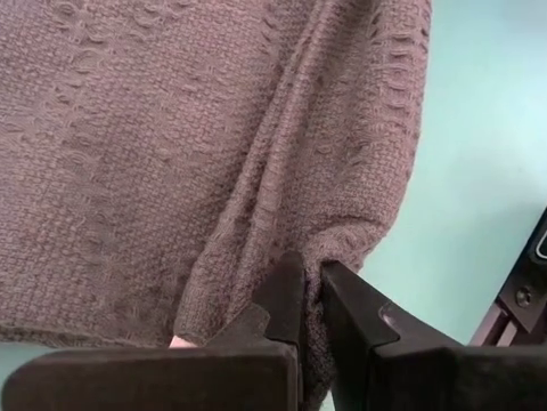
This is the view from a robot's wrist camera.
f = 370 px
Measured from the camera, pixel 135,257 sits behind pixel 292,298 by 3.4 cm.
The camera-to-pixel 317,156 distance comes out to 11.8 cm.
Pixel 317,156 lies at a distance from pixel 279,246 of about 3.1 cm.
